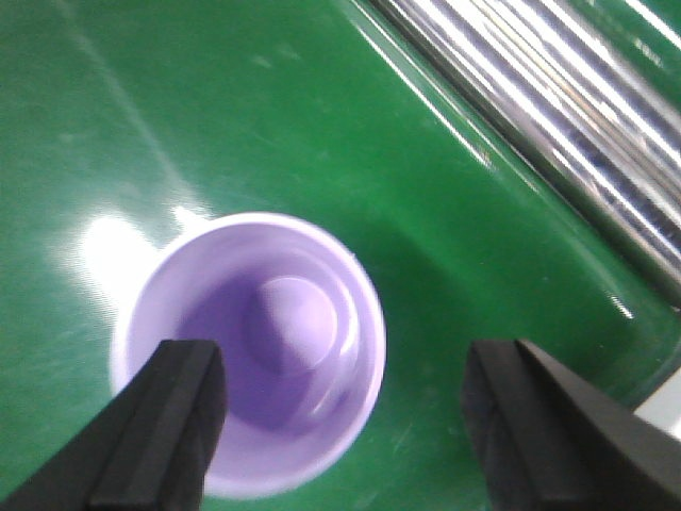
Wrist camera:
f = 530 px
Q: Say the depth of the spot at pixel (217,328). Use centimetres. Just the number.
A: 22.8
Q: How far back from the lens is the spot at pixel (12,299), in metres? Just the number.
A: 0.258
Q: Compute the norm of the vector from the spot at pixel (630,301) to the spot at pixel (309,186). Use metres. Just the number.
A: 0.167
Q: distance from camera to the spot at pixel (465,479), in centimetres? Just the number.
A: 24.7
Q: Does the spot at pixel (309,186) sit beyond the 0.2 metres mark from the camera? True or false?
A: true
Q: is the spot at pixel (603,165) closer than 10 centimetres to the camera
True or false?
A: false
